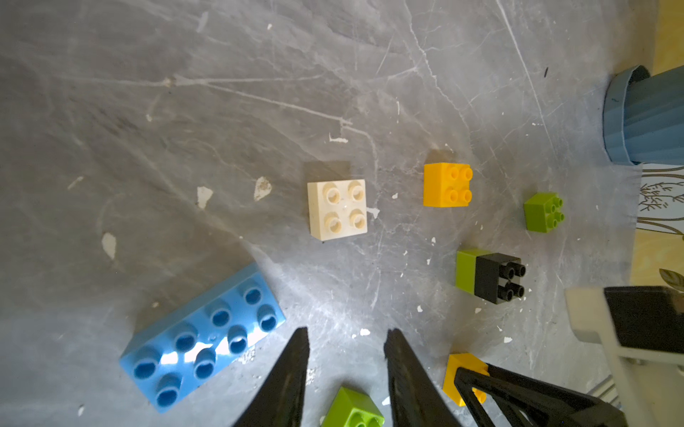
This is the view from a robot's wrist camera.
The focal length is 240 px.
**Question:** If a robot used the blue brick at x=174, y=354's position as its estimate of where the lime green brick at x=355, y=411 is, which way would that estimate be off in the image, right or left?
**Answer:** left

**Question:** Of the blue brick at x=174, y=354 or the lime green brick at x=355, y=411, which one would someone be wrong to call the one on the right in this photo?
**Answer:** the blue brick

